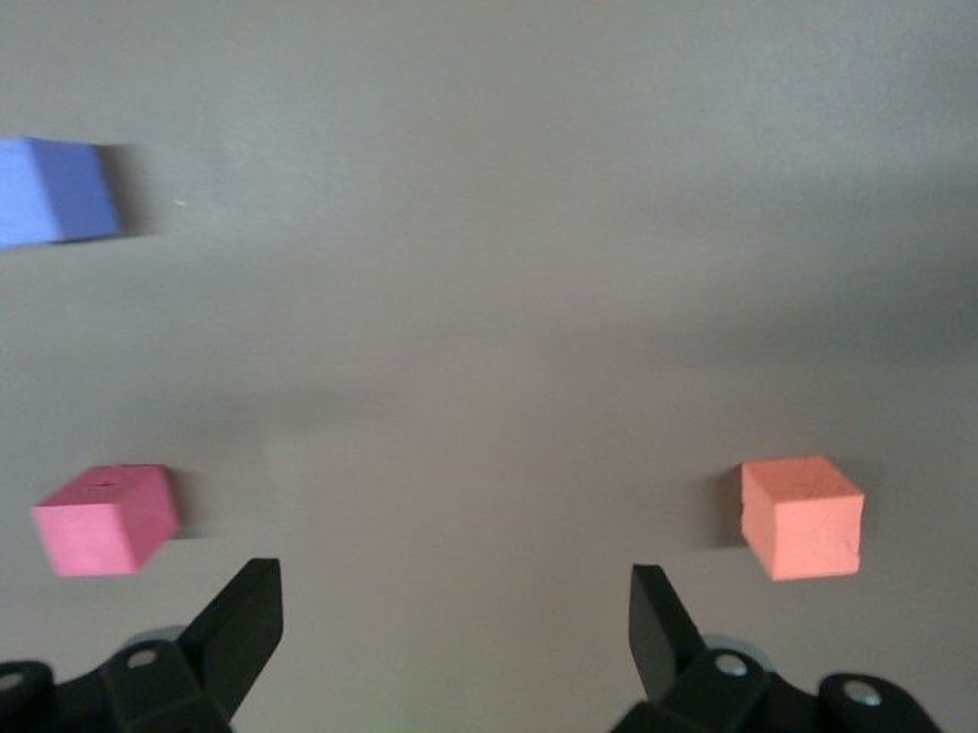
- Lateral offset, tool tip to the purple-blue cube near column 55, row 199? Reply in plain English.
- I'd say 256 mm to the left.
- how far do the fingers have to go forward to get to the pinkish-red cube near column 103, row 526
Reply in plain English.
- That'd be 249 mm.
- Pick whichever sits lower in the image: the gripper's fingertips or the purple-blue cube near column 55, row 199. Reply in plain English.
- The gripper's fingertips are lower in the image.
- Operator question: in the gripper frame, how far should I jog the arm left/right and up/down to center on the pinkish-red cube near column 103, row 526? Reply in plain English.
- In gripper coordinates, pointing the fingers straight at the pinkish-red cube near column 103, row 526 calls for a shift of 269 mm to the left and 69 mm down.
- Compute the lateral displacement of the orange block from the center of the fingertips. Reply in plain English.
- Just about 217 mm to the right.
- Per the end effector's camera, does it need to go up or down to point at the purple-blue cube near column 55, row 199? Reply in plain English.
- Head up to aim at the purple-blue cube near column 55, row 199.
